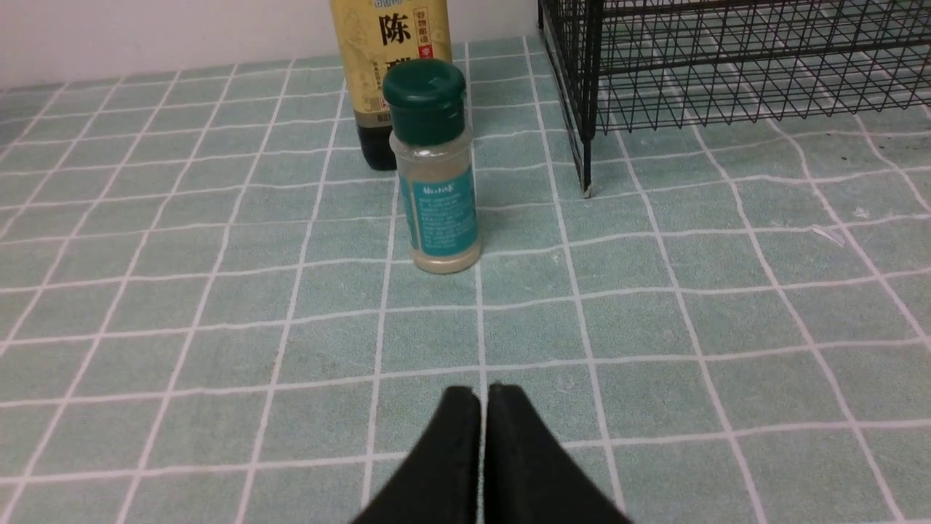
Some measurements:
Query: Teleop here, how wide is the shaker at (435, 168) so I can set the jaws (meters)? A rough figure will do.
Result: It measures about 0.04 m.
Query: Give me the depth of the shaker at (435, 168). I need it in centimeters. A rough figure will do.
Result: The shaker at (435, 168) sits about 30 cm away.
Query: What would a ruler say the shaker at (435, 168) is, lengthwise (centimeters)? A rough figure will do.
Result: Probably 11 cm.
